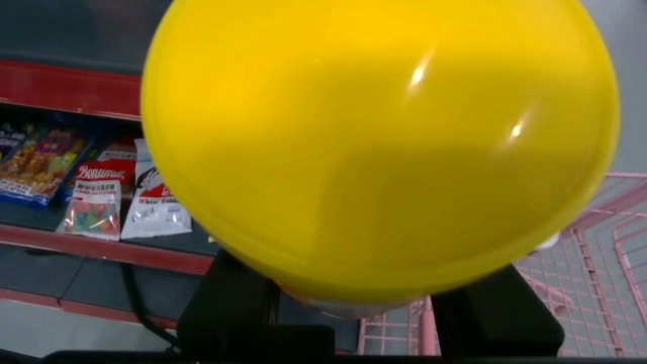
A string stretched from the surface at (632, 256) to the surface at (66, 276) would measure 142.9cm.
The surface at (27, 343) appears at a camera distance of 97.9cm.
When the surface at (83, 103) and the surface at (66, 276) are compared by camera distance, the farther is the surface at (66, 276).
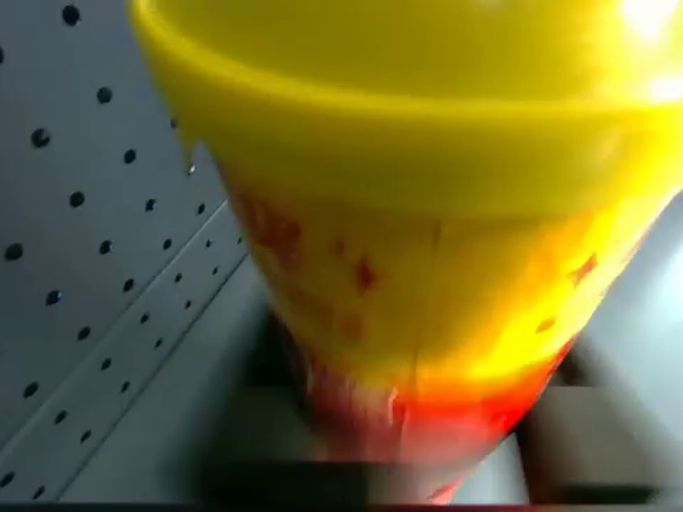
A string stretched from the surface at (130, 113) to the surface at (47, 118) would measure 3.2cm.
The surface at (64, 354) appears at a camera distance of 17.9cm.
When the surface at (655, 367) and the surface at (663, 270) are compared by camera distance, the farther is the surface at (663, 270).
